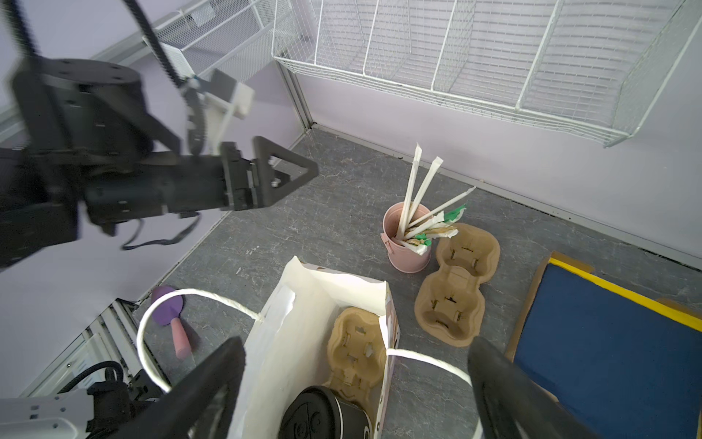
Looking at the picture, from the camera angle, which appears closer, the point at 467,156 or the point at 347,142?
the point at 467,156

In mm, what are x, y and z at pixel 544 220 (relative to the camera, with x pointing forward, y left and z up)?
(521, -403, -20)

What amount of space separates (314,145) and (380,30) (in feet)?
1.245

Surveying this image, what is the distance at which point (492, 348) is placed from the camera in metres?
0.082

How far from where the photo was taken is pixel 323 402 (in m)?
0.313

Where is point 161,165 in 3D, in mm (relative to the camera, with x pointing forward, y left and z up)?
(235, 185, 40)

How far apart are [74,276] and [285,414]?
0.592 meters

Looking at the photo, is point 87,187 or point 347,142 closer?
point 87,187

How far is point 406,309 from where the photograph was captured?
485 mm

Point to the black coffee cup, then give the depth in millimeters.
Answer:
[357, 418], 344 millimeters

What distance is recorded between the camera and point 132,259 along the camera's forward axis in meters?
0.628

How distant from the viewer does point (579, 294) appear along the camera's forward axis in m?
0.409

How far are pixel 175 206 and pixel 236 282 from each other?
1.328 ft

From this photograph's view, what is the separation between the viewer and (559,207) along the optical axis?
0.542 metres

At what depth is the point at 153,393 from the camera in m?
0.491

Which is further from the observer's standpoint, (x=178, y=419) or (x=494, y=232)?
(x=494, y=232)

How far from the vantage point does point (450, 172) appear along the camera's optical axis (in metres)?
0.650

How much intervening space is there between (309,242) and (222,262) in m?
0.235
